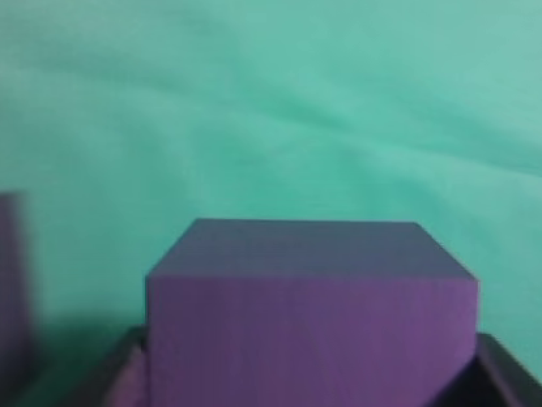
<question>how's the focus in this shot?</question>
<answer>it's pretty soft and blurry, especially on the green background.</answer>
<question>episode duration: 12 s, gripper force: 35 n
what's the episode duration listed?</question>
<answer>12 s</answer>
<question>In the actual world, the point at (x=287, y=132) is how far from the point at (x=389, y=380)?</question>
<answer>180 mm.</answer>
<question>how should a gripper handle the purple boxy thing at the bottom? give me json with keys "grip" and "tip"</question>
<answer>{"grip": "hold it evenly on two opposite sides", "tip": "close slowly and check it's steady before lifting"}</answer>
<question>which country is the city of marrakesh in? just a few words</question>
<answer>it's in morocco</answer>
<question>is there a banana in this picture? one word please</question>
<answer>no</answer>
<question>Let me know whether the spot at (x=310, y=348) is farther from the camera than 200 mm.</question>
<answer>Nope.</answer>
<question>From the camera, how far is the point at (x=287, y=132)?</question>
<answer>269 mm.</answer>
